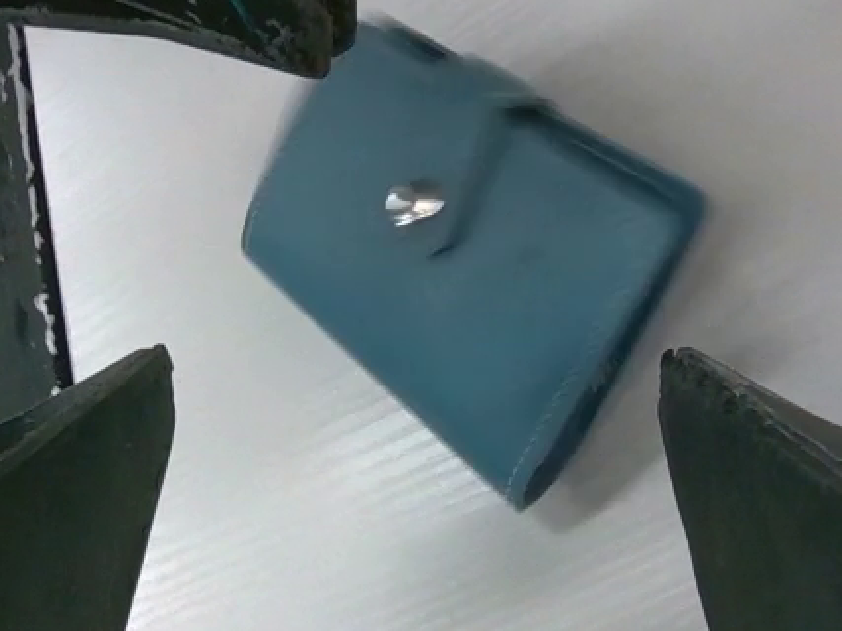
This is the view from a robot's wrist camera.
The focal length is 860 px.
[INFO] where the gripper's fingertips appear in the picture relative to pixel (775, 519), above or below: Above.
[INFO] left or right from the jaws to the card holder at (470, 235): Right.
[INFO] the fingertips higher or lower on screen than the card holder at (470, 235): Lower.
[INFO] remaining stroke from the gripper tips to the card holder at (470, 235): 0.040 m.
